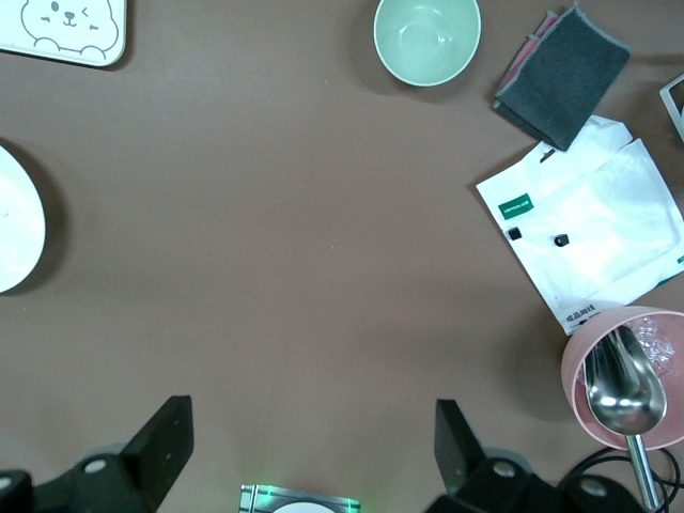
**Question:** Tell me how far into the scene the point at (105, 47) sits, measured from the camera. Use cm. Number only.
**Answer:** 50.8

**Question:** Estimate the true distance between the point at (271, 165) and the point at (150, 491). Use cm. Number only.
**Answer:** 47.0

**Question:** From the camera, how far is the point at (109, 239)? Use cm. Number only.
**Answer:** 56.9

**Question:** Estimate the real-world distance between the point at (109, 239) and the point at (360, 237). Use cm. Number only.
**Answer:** 34.8

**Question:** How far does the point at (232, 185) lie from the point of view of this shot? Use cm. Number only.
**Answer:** 55.1

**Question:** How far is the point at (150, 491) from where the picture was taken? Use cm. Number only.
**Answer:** 11.6

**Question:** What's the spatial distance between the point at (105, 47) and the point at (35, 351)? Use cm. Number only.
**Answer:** 44.3

